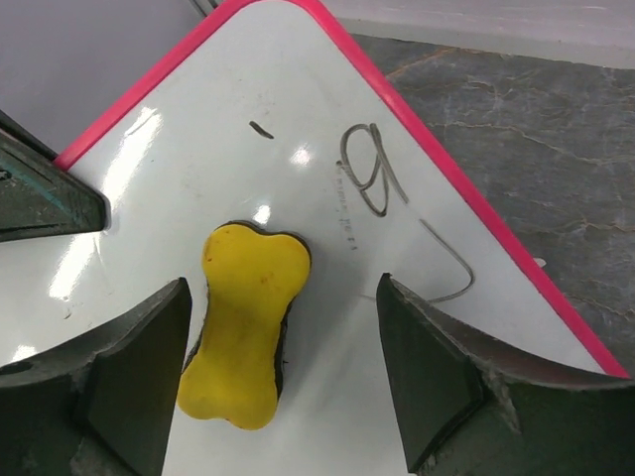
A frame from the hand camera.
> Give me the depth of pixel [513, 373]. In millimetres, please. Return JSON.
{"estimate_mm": 73}
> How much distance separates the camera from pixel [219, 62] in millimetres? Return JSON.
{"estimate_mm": 154}
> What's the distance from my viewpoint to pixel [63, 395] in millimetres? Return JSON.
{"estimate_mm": 60}
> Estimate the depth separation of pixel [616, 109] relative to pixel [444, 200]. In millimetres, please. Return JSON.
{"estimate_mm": 126}
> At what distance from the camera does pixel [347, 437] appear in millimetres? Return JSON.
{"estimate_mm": 169}
